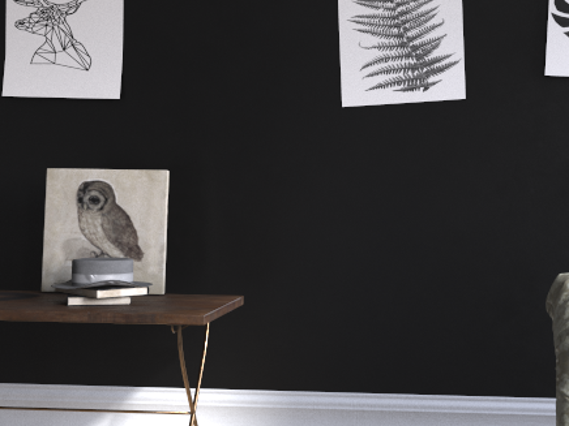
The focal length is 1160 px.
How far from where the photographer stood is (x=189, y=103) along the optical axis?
14.6 ft

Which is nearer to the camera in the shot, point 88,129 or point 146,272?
point 146,272

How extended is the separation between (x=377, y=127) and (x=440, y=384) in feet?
3.27

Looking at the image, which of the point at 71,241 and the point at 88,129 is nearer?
the point at 71,241

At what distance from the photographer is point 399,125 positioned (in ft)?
14.1

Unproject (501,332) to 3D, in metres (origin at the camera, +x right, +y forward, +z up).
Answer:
(0.81, 4.26, -0.45)

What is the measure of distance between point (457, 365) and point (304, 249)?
0.72 m

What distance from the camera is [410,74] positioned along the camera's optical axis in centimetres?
429

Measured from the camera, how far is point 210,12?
14.5 ft

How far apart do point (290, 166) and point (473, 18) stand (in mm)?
880

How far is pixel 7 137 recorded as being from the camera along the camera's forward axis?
4.58 metres

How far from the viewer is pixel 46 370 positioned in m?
4.59

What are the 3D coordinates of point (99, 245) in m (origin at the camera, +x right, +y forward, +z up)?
(-0.65, 4.21, -0.11)

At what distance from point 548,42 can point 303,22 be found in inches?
36.3

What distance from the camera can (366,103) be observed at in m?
4.32

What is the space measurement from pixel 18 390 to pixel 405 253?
1.57 metres

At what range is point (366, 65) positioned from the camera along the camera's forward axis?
4.32 m

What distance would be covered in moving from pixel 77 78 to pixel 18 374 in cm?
116

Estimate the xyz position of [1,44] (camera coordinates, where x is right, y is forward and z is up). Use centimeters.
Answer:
(-107, 457, 65)

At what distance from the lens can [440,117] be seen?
4.28 metres
